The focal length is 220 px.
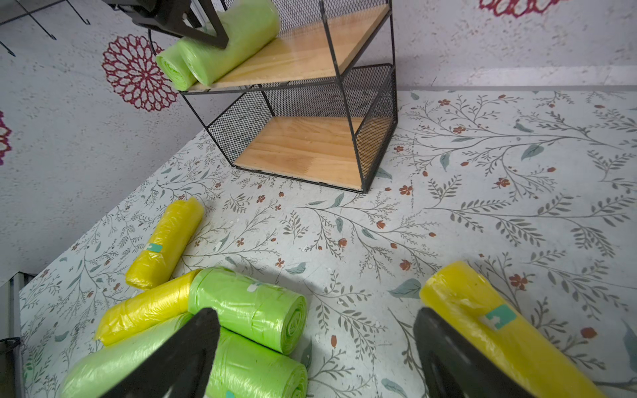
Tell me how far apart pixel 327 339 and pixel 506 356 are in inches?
5.68

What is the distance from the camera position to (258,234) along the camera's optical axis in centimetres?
34.3

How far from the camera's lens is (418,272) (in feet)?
0.78

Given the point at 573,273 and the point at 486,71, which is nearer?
the point at 573,273

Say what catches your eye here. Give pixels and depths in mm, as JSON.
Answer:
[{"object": "green rolls", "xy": [255, 306], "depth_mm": 219}, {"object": "shelf", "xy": [303, 152], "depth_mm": 410}, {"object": "yellow roll", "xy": [482, 310], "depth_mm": 164}]

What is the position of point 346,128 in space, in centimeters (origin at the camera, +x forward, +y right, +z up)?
(41.0, 5.6, 11.5)

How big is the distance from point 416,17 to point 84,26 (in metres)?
0.71

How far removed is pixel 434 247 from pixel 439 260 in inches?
0.57

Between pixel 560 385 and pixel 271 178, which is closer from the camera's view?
pixel 560 385

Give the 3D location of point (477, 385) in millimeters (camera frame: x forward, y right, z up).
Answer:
(61, 44, -49)

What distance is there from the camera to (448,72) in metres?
0.44

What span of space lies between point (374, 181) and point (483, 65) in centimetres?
29.9

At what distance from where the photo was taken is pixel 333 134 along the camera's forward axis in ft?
1.35

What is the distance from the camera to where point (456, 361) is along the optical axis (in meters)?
0.07

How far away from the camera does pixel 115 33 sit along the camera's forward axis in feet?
1.76

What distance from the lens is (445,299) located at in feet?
0.59

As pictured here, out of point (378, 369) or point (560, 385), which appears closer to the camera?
point (560, 385)

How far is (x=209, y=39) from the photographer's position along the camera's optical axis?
0.929 feet
